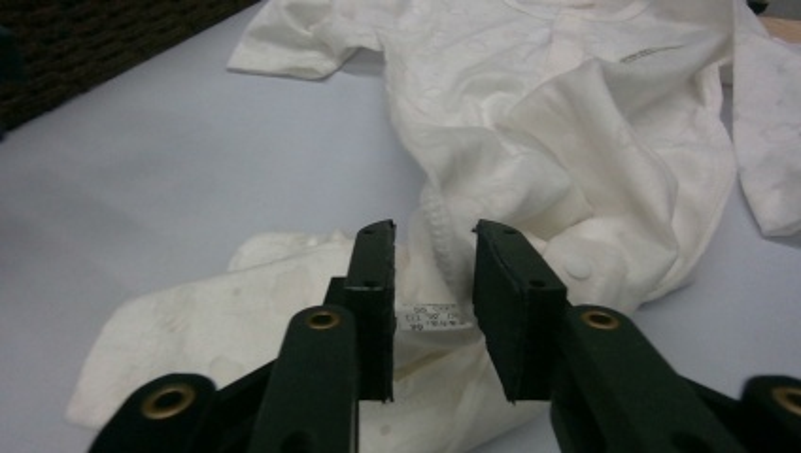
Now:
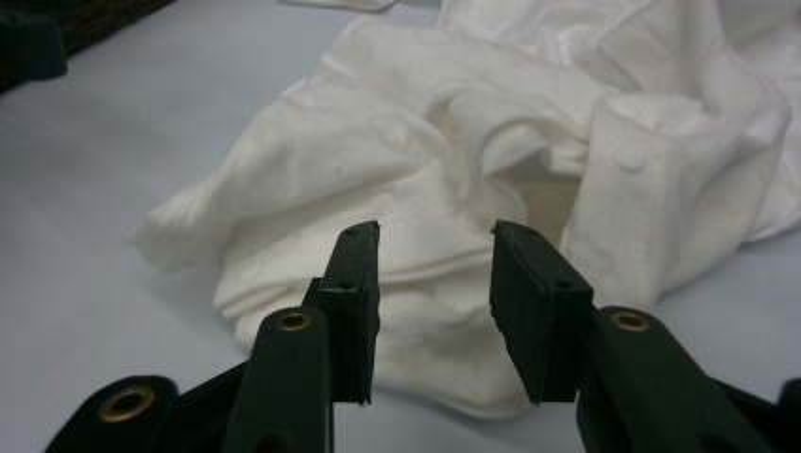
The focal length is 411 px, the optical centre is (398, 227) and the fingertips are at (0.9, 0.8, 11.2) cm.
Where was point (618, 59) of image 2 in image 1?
[528, 128]
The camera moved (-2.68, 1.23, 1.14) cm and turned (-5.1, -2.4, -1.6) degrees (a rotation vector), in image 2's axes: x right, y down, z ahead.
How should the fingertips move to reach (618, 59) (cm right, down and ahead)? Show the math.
In image 1: (528, 128)
Lens distortion: small
With the camera's turn undone = (528, 128) rotated by (5.1, 2.4, 1.6) degrees = (554, 91)
Shift in x = 554 − 618 = -64 px
Pixels from centre = 554 − 398 = 156 px
Depth = (focal length × move right − pixels from centre × move ahead) ÷ shift = (411 × (-2.68) − 156 × 1.14) ÷ (-64) = (-1101.48 − 177.84) ÷ (-64) = -1279.32 ÷ (-64) = 20.0 cm
Right of the camera ≈ 10.8 cm
Down from the camera ≈ -8.3 cm
Offset = (right, down, depth) − fingertips = (10.8, -8.3, 20.0) − (0.9, 0.8, 11.2) = (9.9, -9.1, 8.8) cm
Is that point where the fingertips would close? no
